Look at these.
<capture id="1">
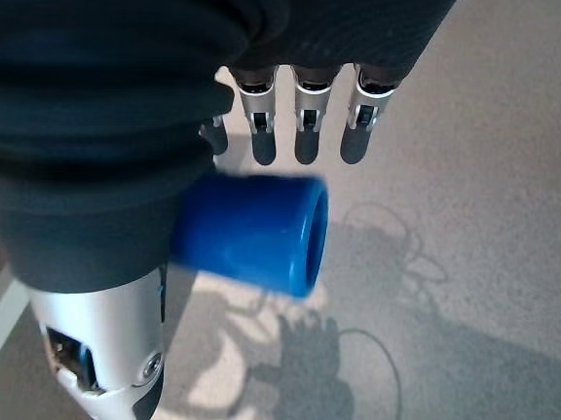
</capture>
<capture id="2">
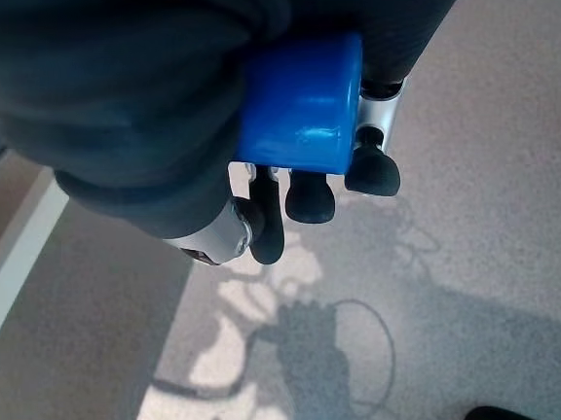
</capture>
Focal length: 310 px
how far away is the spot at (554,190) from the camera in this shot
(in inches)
15.4
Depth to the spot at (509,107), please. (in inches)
17.3
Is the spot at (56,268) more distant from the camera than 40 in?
Nope.
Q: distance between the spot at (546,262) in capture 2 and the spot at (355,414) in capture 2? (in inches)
11.2
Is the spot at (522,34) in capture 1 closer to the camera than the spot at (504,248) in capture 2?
Nope.
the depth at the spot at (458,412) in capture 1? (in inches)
13.0
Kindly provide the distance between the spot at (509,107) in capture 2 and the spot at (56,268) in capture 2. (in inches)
26.5
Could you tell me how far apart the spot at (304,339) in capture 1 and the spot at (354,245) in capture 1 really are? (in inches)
5.6
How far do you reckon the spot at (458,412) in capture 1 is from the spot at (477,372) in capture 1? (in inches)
1.9
